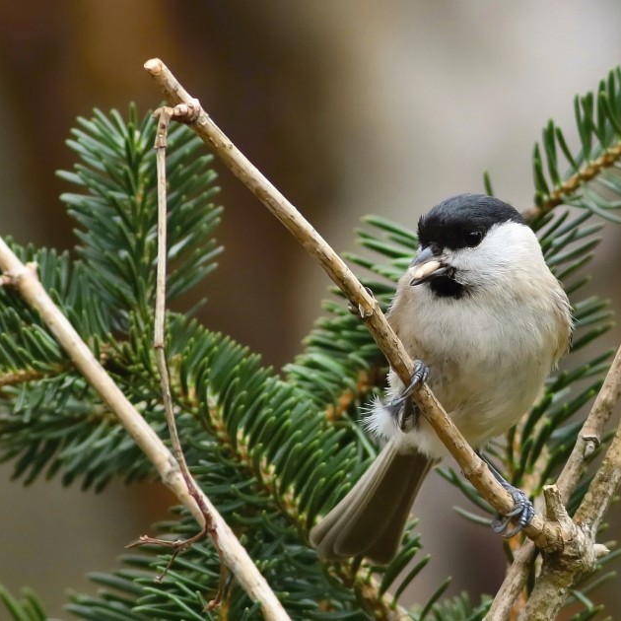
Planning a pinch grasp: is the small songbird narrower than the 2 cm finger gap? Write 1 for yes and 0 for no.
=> 0
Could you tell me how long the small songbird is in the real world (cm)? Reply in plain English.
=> The length of the small songbird is about 11.0 cm.
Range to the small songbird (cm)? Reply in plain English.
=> The z-distance from the camera to the small songbird is 40.0 cm.
